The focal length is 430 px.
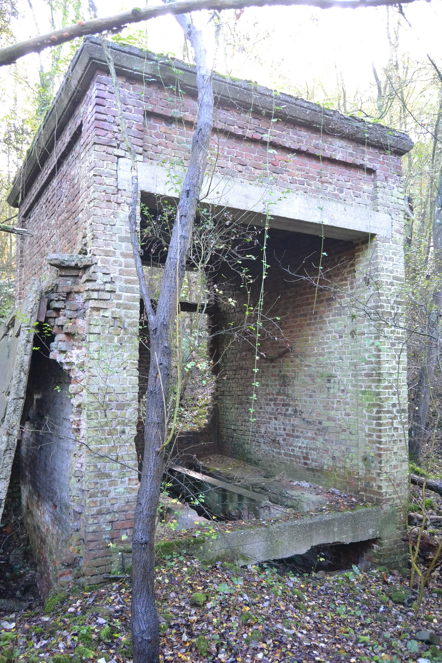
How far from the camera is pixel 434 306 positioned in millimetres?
6043

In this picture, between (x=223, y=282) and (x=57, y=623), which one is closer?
(x=57, y=623)

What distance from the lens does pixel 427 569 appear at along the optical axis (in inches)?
199

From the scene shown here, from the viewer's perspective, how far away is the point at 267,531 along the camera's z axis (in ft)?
15.2

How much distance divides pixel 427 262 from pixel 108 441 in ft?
25.0

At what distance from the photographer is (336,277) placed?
6176 mm

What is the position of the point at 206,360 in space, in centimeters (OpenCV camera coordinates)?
(-32, 63, 926)

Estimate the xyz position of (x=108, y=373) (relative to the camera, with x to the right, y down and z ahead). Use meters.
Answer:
(-1.02, 0.39, 3.90)

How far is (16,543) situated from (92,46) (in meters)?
6.77

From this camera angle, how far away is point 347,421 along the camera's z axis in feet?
19.0

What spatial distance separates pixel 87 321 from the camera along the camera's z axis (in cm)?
391

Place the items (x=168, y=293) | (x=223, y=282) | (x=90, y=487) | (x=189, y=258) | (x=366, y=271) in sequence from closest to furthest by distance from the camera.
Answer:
(x=168, y=293), (x=90, y=487), (x=189, y=258), (x=366, y=271), (x=223, y=282)

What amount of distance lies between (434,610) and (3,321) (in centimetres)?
697

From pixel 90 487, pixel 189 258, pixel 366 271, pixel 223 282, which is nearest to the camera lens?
pixel 90 487

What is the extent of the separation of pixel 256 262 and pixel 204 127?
466 cm

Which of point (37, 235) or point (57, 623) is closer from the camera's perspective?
point (57, 623)

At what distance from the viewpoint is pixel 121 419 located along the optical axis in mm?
3957

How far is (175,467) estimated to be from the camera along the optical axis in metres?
8.07

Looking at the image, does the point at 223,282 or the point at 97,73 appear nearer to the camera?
the point at 97,73

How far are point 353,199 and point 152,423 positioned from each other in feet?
13.9

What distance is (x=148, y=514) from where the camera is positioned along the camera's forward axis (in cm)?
269

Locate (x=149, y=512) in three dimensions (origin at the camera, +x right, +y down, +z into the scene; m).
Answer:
(-0.45, 1.14, 2.70)

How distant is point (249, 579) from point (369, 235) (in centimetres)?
424
